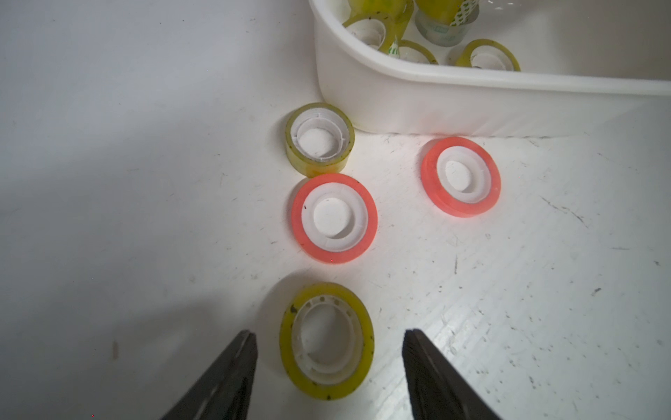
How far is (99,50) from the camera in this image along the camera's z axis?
0.525 feet

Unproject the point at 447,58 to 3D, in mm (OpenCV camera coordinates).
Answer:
(97, -115, 197)

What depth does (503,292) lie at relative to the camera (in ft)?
0.485

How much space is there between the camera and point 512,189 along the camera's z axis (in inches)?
6.74

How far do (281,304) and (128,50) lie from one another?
0.632 feet

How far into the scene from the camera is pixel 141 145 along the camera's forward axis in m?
0.145

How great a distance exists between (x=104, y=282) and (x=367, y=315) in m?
0.135

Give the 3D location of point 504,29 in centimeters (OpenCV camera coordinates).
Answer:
(16.2, -15.3, 21.8)

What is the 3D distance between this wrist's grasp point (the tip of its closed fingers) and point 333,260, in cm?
4.2

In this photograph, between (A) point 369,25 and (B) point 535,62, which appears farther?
(B) point 535,62

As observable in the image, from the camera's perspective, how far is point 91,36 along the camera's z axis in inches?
6.39

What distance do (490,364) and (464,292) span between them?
0.125 feet

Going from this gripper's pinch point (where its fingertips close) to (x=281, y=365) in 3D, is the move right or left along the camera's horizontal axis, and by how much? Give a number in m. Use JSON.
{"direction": "left", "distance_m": 0.026}

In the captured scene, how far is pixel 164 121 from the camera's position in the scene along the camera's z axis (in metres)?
0.151

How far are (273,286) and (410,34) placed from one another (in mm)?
216

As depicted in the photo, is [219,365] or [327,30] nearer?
[219,365]

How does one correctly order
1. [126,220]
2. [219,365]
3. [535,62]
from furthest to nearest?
[535,62] → [126,220] → [219,365]

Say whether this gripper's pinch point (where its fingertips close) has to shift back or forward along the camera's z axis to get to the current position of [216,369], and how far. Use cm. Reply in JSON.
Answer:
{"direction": "back", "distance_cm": 2.3}

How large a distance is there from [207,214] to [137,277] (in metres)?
0.045

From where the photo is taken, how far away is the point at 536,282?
0.153 metres

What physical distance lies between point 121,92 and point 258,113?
88 millimetres

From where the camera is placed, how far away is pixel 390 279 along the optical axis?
0.141 m

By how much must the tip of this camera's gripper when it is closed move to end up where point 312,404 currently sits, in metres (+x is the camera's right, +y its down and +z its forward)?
(-0.009, 0.042, 0.021)

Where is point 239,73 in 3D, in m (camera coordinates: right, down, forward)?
(-0.066, -0.089, 0.169)

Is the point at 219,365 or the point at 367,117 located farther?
the point at 367,117

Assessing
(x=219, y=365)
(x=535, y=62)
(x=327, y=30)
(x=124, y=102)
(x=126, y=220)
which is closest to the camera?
(x=219, y=365)

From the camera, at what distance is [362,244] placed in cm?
13.6
